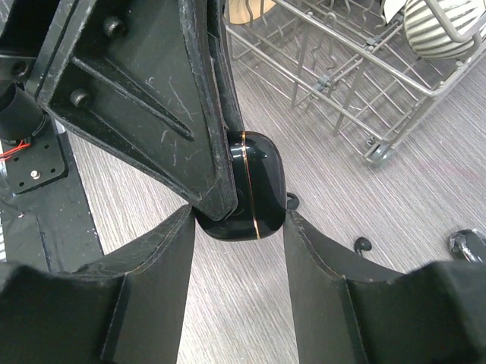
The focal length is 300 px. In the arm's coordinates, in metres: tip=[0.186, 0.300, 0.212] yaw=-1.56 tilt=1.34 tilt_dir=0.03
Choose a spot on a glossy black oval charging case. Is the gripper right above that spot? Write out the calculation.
Glossy black oval charging case: at (259, 215)
Spot straight below the gripper: (238, 217)
Gap right in the picture ~ 0.011 m
Gap up in the picture ~ -0.005 m
Picture right, in the arm's axes = (cos(yaw), sin(yaw)) = (cos(-1.56), sin(-1.56)) = (0.011, -1.000)
Picture up, in the arm's axes = (-sin(yaw), cos(yaw)) = (1.000, 0.011)
Move = gap right * picture right + gap up * picture up = 0.011 * (0.011, -1.000) + (-0.005) * (1.000, 0.011) = (-0.005, -0.011) m
Target = tip + move = (0.186, 0.300) + (-0.005, -0.011) = (0.181, 0.289) m
Length of the move = sqrt((-0.005)**2 + (-0.011)**2) = 0.012 m
Lined up (within 0.02 m)? 0.012 < 0.02, so yes
